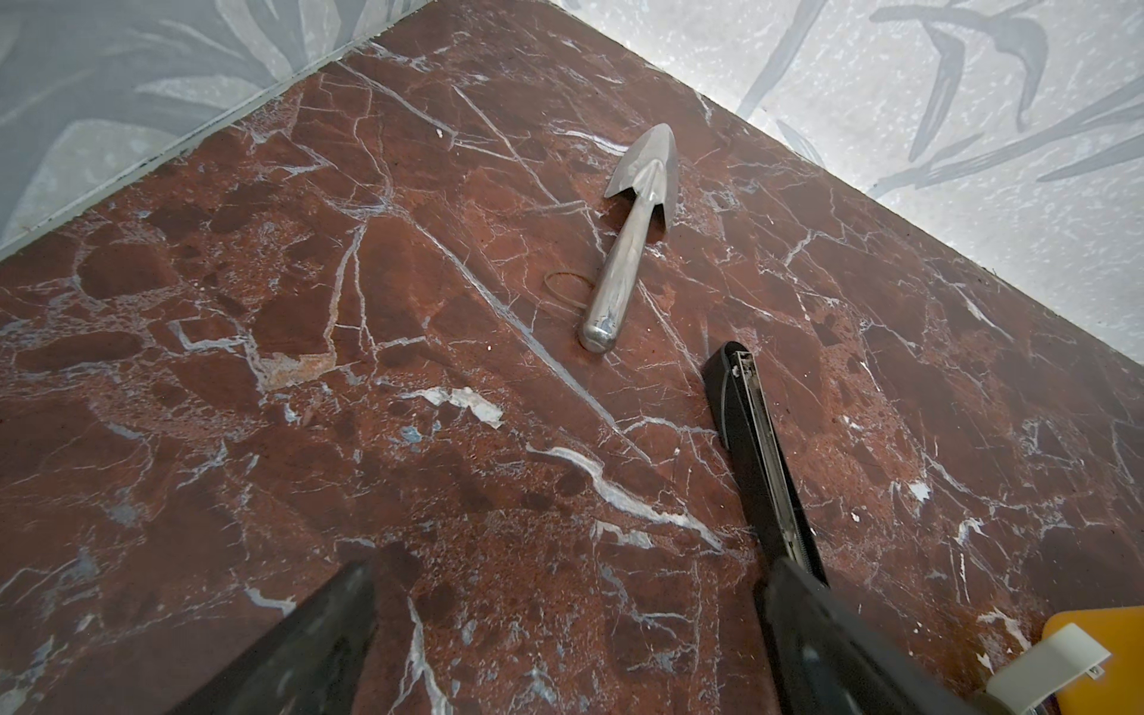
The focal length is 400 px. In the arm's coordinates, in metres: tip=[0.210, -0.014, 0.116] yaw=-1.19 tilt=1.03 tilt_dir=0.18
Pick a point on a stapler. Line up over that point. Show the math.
Stapler: at (755, 445)
Spot straight below the gripper: (487, 597)
Offset right in the picture ≈ 0.150 m
Offset up in the picture ≈ 0.074 m
Picture right, in the arm's axes = (cos(yaw), sin(yaw)) = (cos(-1.19), sin(-1.19)) = (0.372, -0.928)
Picture up, in the arm's axes = (-sin(yaw), cos(yaw)) = (0.928, 0.372)
Move = offset right × picture right + offset up × picture up = 0.150 × (0.372, -0.928) + 0.074 × (0.928, 0.372) = (0.124, -0.112) m
Target = tip + move = (0.210, -0.014) + (0.124, -0.112) = (0.334, -0.126) m
Distance to move = √(0.124² + (-0.112)²) = 0.167 m
Lined up before the move (within 0.02 m)? 0.167 ≥ 0.02, so no
